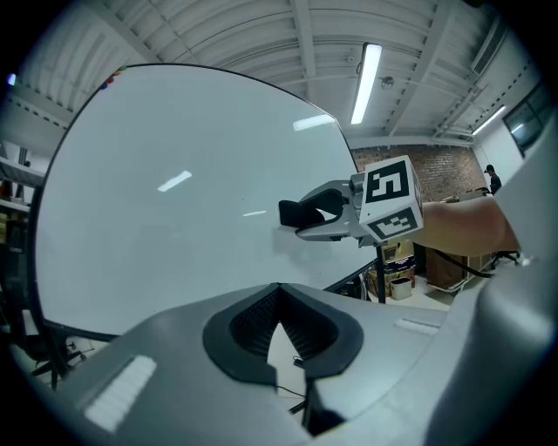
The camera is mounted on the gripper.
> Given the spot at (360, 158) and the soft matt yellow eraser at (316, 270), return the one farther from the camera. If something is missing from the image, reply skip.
skip
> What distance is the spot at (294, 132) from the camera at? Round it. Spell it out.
Forty-four centimetres
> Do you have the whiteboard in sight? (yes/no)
Yes
